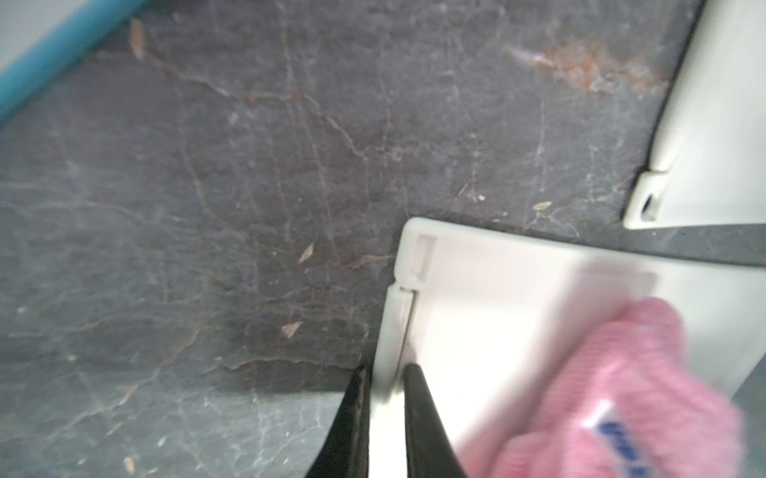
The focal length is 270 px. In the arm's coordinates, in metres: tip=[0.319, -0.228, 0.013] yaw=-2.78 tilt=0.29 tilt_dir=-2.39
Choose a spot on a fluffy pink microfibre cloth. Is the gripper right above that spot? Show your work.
Fluffy pink microfibre cloth: at (644, 395)
Going straight down, the gripper lands at: (384, 384)
Error right in the image ≈ 0.088 m
Error up in the image ≈ -0.004 m
Image right, in the arm's axes = (cos(yaw), sin(yaw)) = (cos(-2.78), sin(-2.78)) = (-0.935, -0.354)
Image up, in the arm's axes = (-sin(yaw), cos(yaw)) = (0.354, -0.935)
Move = error right × image right + error up × image up = 0.088 × (-0.935, -0.354) + (-0.004) × (0.354, -0.935) = (-0.084, -0.027) m
Goal = tip + move = (0.319, -0.228) + (-0.084, -0.027) = (0.235, -0.255) m
Length of the move = √((-0.084)² + (-0.027)²) = 0.088 m
Lined up (within 0.02 m)? 0.088 ≥ 0.02, so no
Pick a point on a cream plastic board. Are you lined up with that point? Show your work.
Cream plastic board: at (700, 185)
Going straight down, the gripper lands at: (384, 384)
Error right in the image ≈ 0.119 m
Error up in the image ≈ 0.062 m
Image right, in the arm's axes = (cos(yaw), sin(yaw)) = (cos(-2.78), sin(-2.78)) = (-0.935, -0.354)
Image up, in the arm's axes = (-sin(yaw), cos(yaw)) = (0.354, -0.935)
Move = error right × image right + error up × image up = 0.119 × (-0.935, -0.354) + 0.062 × (0.354, -0.935) = (-0.089, -0.100) m
Goal = tip + move = (0.319, -0.228) + (-0.089, -0.100) = (0.230, -0.328) m
Length of the move = √((-0.089)² + (-0.100)²) = 0.134 m
Lined up (within 0.02 m)? 0.134 ≥ 0.02, so no
